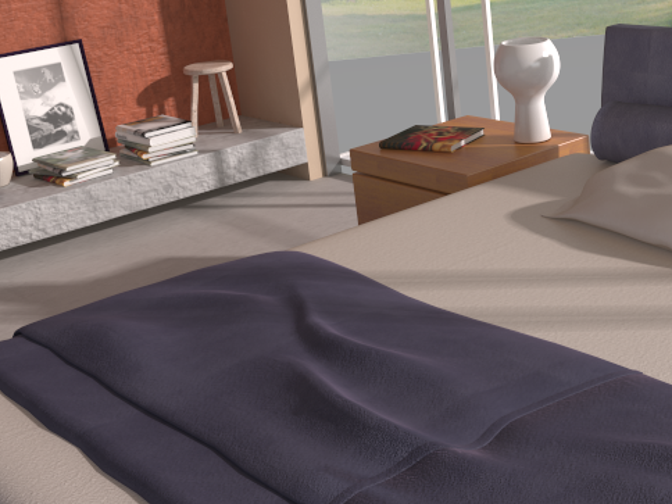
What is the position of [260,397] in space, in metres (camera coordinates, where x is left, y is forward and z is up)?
(0.14, 2.40, -0.28)

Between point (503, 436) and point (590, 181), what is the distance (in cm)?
133

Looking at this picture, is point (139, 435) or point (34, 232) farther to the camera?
point (34, 232)

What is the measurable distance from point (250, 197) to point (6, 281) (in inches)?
49.7

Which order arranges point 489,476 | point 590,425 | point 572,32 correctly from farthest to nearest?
point 572,32
point 590,425
point 489,476

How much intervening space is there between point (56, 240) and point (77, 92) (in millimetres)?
737

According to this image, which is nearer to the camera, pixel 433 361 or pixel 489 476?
pixel 489 476

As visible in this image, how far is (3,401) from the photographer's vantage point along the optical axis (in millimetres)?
2628

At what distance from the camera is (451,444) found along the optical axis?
2077 millimetres

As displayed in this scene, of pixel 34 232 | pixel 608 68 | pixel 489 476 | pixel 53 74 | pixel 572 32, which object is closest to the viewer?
pixel 489 476

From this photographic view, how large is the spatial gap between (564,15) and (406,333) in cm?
2074

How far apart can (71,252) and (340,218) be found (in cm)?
117

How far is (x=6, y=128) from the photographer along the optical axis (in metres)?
5.73

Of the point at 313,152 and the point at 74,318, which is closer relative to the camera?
the point at 74,318

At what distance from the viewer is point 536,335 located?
2579 millimetres

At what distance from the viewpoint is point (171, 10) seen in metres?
6.18

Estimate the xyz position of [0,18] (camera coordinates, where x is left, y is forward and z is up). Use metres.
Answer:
(1.51, 5.70, 1.06)

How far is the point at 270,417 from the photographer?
231 centimetres

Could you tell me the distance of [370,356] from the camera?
2.45 m

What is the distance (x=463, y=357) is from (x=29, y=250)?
3530 mm

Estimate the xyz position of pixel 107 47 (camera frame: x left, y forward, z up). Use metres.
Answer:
(1.09, 6.02, 0.99)

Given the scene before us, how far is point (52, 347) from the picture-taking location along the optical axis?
283 cm

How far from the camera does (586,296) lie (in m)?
2.75
